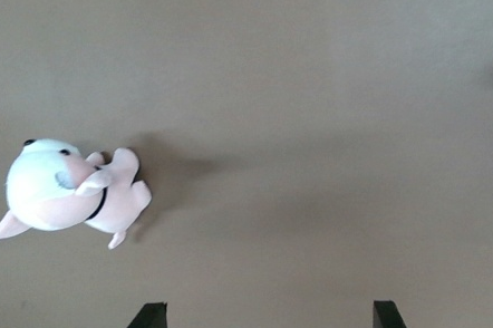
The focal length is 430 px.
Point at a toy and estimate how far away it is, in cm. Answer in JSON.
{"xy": [58, 190], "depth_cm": 49.9}
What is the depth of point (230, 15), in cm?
57.6
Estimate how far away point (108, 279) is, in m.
0.698
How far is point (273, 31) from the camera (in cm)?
56.8
